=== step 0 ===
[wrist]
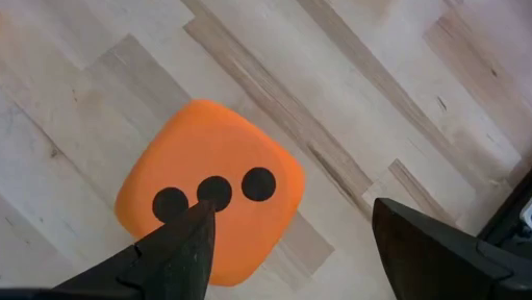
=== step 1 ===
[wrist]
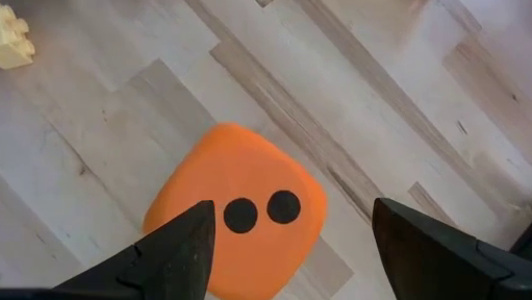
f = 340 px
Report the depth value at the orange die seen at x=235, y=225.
16.8 cm

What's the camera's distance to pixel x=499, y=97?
29.1 cm

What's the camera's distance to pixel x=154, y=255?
6.8 cm

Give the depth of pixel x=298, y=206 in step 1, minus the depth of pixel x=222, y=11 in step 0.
-8.4 cm

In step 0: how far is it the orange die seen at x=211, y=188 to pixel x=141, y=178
3.3 cm

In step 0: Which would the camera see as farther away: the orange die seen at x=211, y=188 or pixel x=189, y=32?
Pixel x=189, y=32

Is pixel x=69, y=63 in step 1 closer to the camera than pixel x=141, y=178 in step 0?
No

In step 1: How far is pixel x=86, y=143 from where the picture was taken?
24.0 cm

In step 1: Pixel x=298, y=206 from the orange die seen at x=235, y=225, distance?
3.3 cm

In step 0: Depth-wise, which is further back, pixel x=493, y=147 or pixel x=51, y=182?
Pixel x=493, y=147

